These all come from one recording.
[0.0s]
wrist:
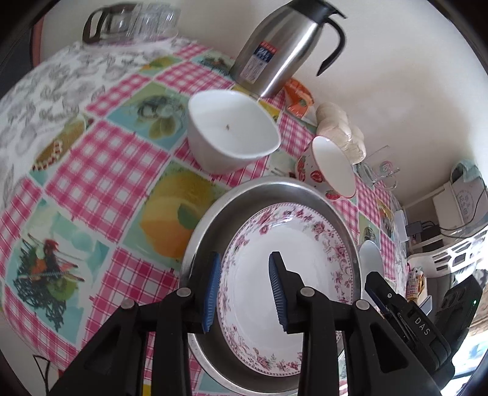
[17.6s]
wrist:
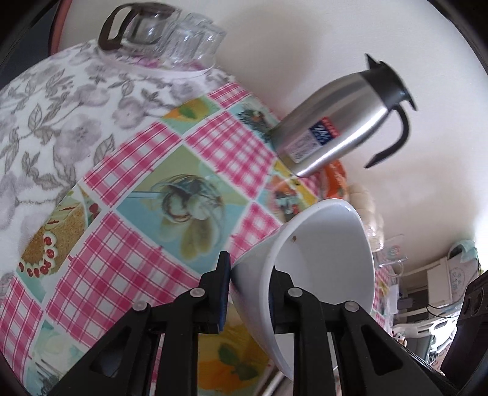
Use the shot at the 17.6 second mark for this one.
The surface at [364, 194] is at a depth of 383 millimetres.
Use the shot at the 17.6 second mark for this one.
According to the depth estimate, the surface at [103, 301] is 112 millimetres from the camera.
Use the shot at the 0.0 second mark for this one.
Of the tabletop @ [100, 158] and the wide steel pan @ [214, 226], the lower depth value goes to the wide steel pan.
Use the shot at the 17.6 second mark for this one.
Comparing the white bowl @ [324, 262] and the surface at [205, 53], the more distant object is the surface at [205, 53].
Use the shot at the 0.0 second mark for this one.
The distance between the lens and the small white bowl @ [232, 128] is 266 millimetres.
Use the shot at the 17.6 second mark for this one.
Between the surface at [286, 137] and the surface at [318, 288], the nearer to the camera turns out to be the surface at [318, 288].
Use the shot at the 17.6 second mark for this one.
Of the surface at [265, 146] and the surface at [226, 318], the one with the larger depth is the surface at [265, 146].
